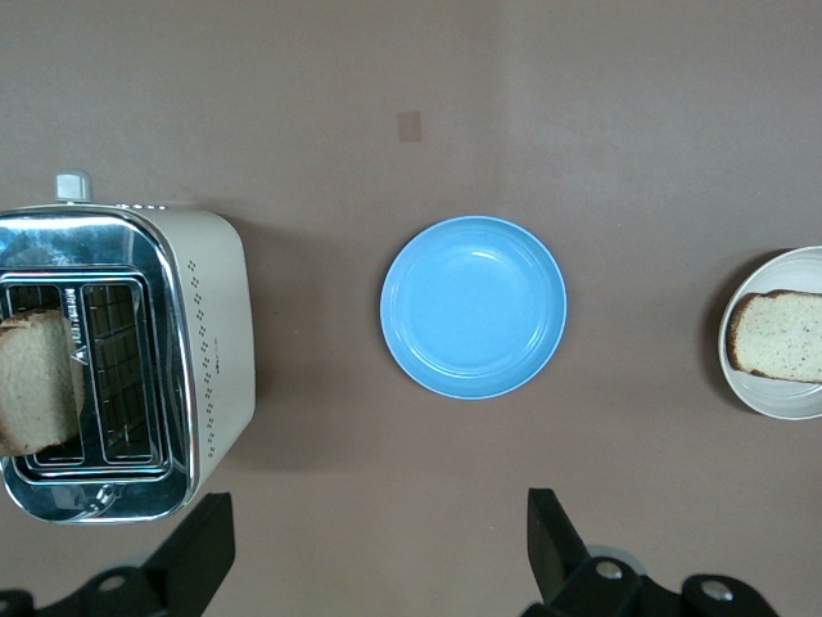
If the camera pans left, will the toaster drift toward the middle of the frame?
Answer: yes
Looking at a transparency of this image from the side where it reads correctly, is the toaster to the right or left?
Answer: left
